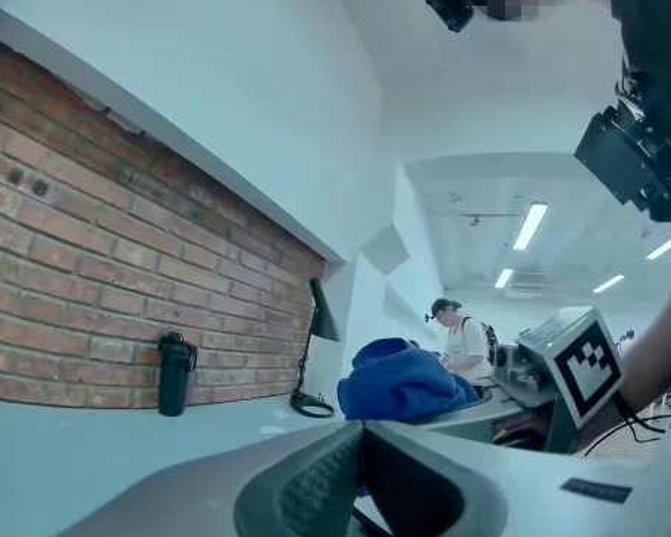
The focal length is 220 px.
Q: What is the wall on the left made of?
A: Exposed brick
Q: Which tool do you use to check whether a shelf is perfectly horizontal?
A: A spirit level
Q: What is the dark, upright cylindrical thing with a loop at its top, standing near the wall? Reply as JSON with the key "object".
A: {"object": "bottle"}
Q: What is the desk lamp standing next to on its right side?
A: The lamp is standing next to a crumpled blue cloth.
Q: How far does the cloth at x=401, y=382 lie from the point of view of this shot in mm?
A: 144 millimetres
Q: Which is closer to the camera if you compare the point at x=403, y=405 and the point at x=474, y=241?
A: the point at x=403, y=405
